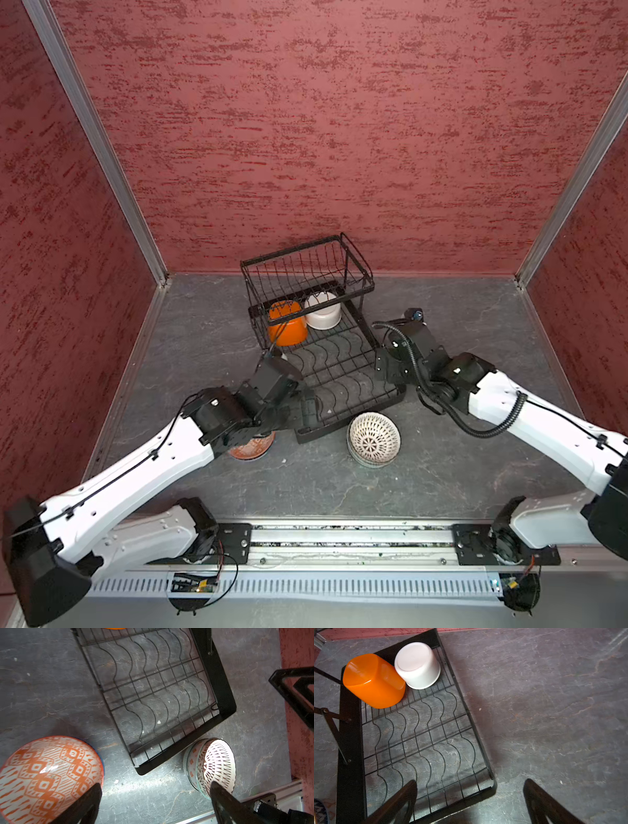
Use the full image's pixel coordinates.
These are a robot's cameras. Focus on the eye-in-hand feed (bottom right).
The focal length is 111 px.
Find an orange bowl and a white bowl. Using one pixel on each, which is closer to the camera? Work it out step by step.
Orange bowl: pixel (373, 680), depth ≈ 24.0 cm
White bowl: pixel (417, 665), depth ≈ 26.4 cm
Comparison: 24.0 < 26.4
Closer to the camera: orange bowl
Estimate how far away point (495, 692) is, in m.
0.307
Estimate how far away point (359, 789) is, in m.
0.240
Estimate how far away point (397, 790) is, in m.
0.264
